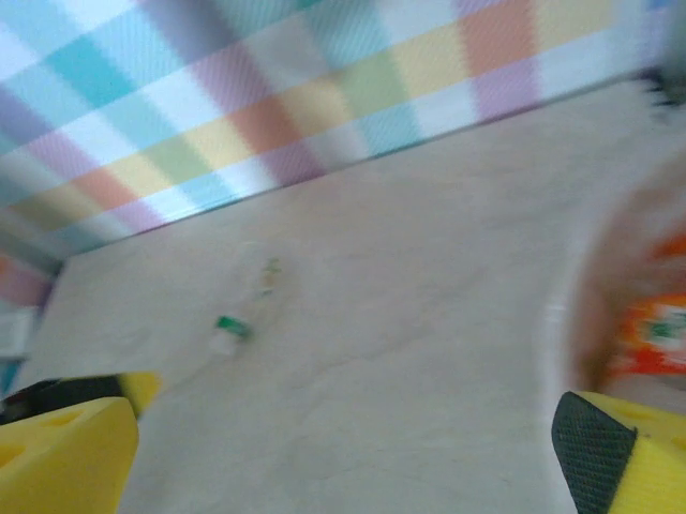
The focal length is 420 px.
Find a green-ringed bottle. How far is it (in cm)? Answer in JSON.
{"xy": [230, 330], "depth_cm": 57.6}
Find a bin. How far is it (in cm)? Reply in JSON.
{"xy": [568, 321], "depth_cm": 16.1}
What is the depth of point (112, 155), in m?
0.70
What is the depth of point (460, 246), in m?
0.54
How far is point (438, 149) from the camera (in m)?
0.65
